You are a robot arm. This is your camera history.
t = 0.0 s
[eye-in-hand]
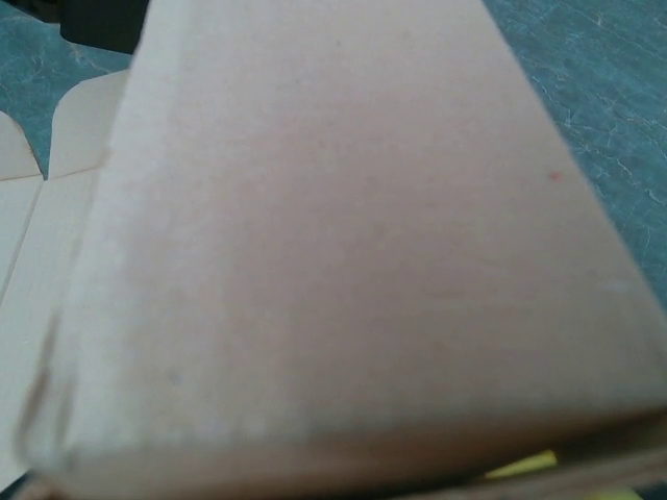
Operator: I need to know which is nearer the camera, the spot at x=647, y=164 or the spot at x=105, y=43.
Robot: The spot at x=105, y=43
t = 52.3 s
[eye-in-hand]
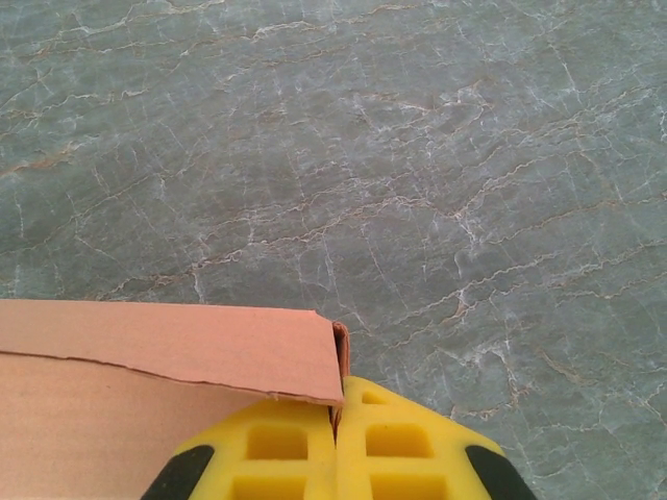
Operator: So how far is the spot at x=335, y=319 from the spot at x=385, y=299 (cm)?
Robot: 2.8 cm
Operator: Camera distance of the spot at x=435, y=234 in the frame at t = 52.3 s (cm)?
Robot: 22.2 cm
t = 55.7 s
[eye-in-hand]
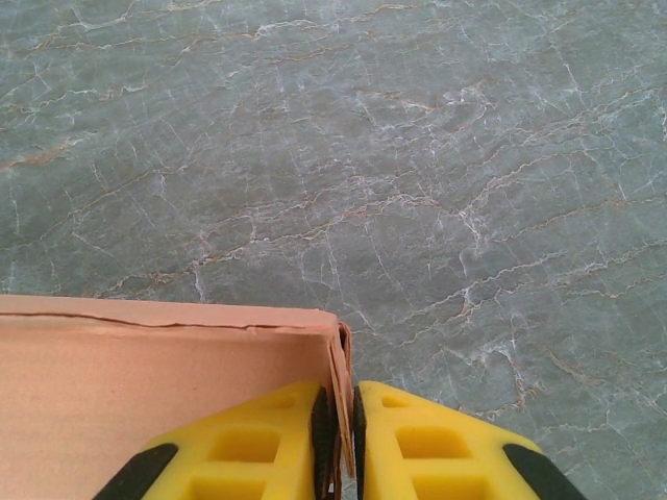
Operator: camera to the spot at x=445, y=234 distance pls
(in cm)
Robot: 22.0 cm
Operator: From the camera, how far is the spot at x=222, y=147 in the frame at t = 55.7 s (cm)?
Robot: 23.9 cm
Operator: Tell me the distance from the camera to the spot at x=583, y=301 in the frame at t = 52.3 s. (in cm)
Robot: 20.9 cm
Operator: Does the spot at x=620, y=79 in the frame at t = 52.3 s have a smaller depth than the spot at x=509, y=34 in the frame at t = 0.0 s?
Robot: Yes
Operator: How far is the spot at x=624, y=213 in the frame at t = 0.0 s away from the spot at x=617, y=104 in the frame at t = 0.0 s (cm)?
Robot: 11.2 cm
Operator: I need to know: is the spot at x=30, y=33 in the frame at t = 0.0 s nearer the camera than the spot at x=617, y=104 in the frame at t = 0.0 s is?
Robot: No
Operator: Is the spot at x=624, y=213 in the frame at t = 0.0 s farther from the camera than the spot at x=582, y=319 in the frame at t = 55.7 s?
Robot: Yes
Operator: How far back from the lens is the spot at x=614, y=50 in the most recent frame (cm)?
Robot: 26.9 cm
